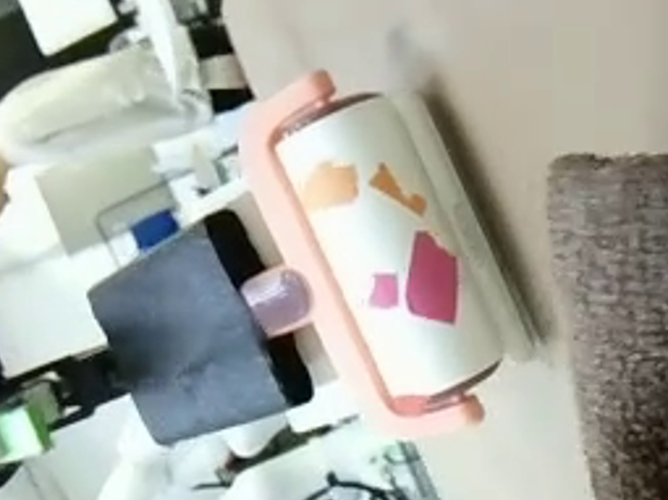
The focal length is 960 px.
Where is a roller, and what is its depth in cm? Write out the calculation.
Location: (370, 218)
Edge pixels: (298, 80), (460, 426)
Span in pixels = sqrt((460 - 298)**2 + (426 - 80)**2) = 382 px
Real span ~ 13.4 cm
Depth = focal length * real span / span in pixels = 960 * 13.4 / 382 = 33.7 cm
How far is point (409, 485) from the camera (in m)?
2.07
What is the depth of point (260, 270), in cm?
35.0
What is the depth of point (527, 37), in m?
0.24
